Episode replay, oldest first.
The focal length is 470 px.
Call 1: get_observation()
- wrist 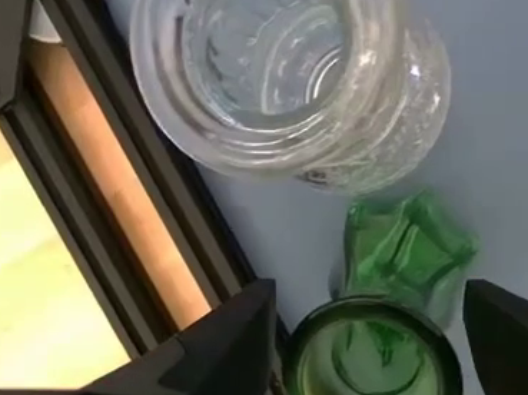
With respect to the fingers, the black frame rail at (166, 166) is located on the left.
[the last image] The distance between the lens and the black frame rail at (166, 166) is 22 centimetres.
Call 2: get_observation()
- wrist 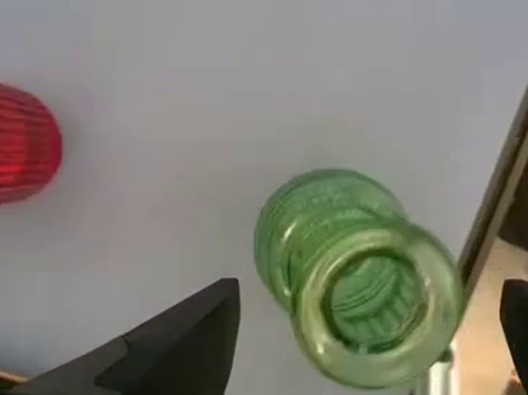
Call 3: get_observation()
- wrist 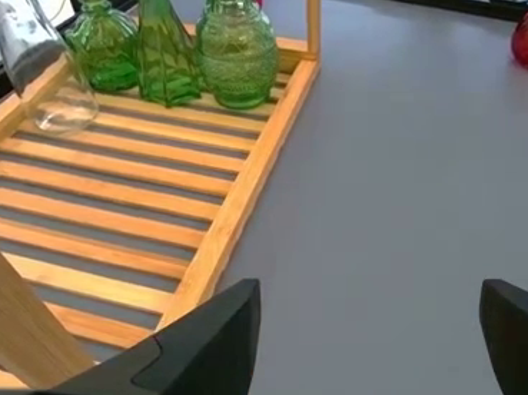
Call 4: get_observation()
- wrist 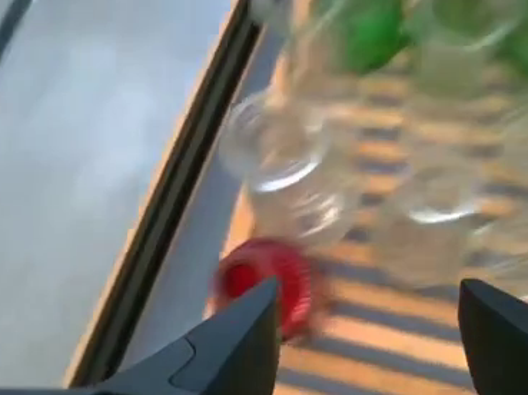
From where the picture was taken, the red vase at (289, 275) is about 29 centimetres away.
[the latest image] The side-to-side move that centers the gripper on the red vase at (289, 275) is 3 centimetres to the left.
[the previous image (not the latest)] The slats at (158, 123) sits 41 centimetres from the camera.
